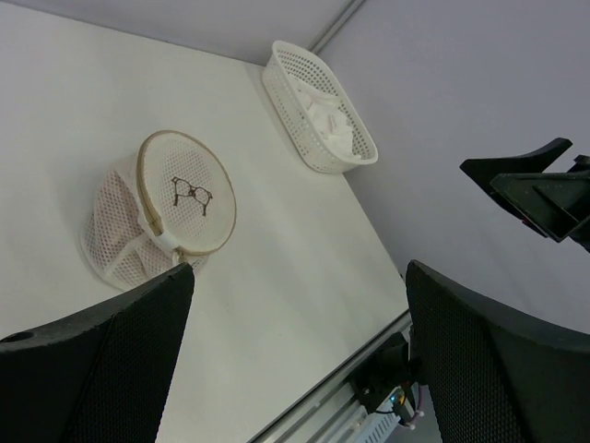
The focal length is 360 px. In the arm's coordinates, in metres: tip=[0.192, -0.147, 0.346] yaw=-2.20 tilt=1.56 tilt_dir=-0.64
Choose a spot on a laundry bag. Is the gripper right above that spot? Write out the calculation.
Laundry bag: at (164, 208)
Where the gripper would land: (83, 409)
Error right in the picture ≈ -0.005 m, after correcting for the viewing angle (in raw pixels, the point is right of the landing spot)
Error up in the picture ≈ 0.189 m
Picture right, in the arm's axes = (cos(yaw), sin(yaw)) = (cos(-2.20), sin(-2.20)) = (-0.589, -0.808)
Picture up, in the arm's axes = (-sin(yaw), cos(yaw)) = (0.808, -0.589)
Move = error right * picture right + error up * picture up = -0.005 * (-0.589, -0.808) + 0.189 * (0.808, -0.589) = (0.156, -0.107) m
Target = tip + move = (0.192, -0.147) + (0.156, -0.107) = (0.348, -0.254) m
Distance to move = sqrt(0.156^2 + (-0.107)^2) = 0.189 m
Lined up (within 0.02 m)? 0.189 >= 0.02, so no
